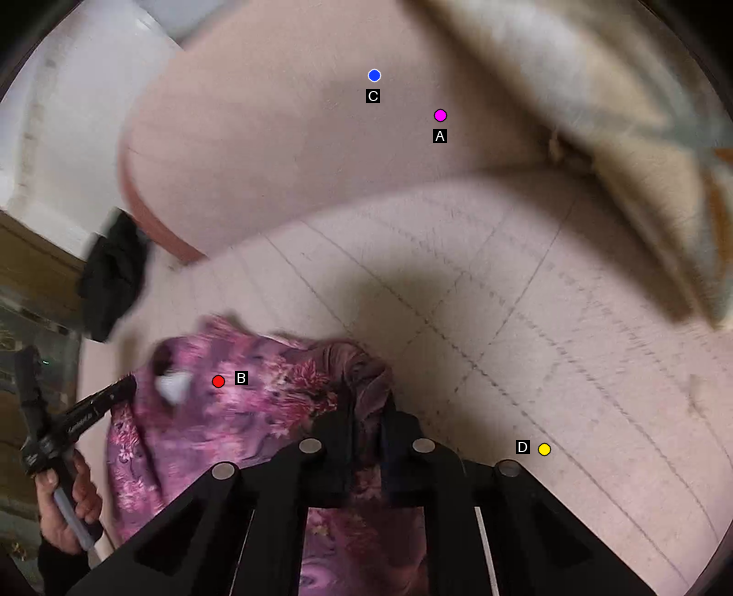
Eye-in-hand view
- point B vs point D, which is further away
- point B
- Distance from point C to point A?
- 4.8 cm
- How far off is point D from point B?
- 19.0 cm
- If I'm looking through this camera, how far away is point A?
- 14.0 cm
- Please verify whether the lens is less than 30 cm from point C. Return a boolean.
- true
